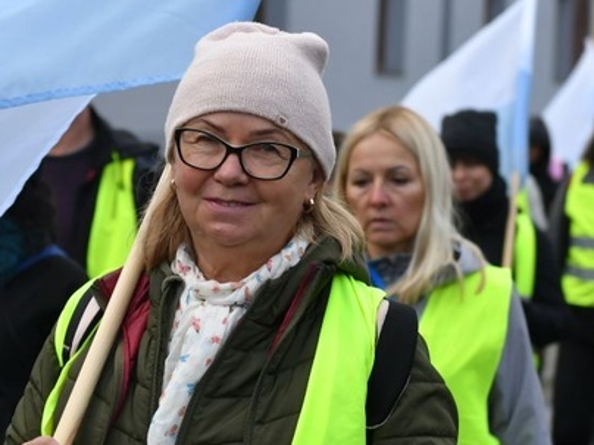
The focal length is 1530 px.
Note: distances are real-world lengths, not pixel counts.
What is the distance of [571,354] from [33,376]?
470cm

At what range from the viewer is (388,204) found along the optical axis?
3951 mm

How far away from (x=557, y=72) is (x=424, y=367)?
29812mm

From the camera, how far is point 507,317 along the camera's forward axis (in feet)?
12.5

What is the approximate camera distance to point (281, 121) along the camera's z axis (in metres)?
2.39

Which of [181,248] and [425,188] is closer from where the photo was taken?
[181,248]

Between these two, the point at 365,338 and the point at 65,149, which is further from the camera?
the point at 65,149

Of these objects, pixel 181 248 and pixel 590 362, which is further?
pixel 590 362

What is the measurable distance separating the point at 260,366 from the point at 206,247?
232mm

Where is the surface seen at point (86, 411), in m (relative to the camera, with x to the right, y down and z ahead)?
(-0.34, 0.30, 2.44)

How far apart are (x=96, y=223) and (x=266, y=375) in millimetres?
3285

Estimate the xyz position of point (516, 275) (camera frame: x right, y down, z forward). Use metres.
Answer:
(0.76, 0.18, 5.34)

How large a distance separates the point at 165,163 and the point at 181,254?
0.33m

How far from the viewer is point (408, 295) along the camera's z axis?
3.85 m

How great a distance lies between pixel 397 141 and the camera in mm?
4007

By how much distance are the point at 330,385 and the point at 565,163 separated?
338 inches

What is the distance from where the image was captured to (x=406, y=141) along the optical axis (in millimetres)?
4006

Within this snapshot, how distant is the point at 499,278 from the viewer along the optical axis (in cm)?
391

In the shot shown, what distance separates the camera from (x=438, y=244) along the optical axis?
3.90 meters

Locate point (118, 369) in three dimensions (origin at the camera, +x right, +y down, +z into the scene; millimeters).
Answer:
(-287, 236, 2444)

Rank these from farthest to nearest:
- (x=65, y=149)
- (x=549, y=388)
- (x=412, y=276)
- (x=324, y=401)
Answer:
(x=549, y=388)
(x=65, y=149)
(x=412, y=276)
(x=324, y=401)

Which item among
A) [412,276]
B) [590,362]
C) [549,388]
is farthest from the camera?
[549,388]

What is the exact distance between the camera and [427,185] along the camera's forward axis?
397 centimetres
